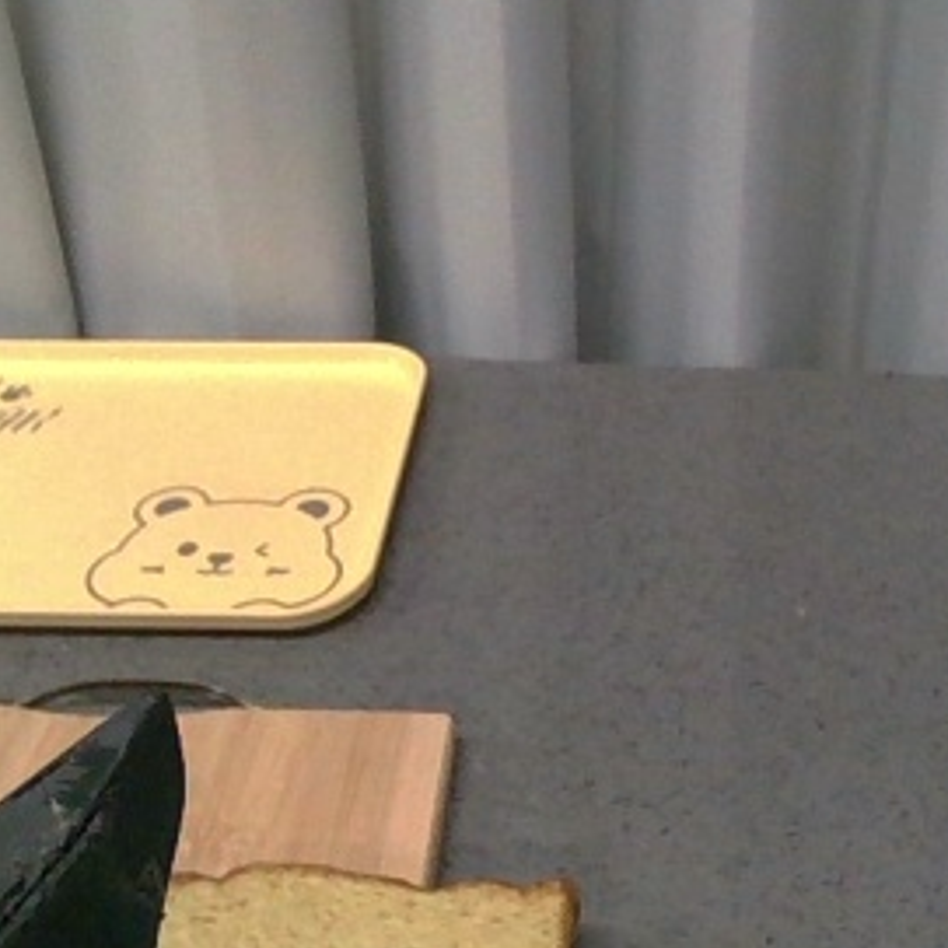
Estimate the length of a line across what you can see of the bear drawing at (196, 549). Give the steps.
Actual size ≈ 9.4 cm
Opposite edges: (117, 547), (334, 553)
Apparent size = √((334 - 117)² + (553 - 547)²) = 217 px
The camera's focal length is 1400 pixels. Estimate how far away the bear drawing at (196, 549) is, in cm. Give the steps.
Distance from the camera = focal length · actual size / apparent size = 1400 · 9.4 / 217 = 60.6 cm
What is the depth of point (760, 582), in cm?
57.9
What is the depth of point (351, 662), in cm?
53.4
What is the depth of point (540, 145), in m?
0.69
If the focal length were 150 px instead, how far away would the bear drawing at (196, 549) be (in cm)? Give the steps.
Distance from the camera = focal length · actual size / apparent size = 150 · 9.4 / 217 = 6.5 cm
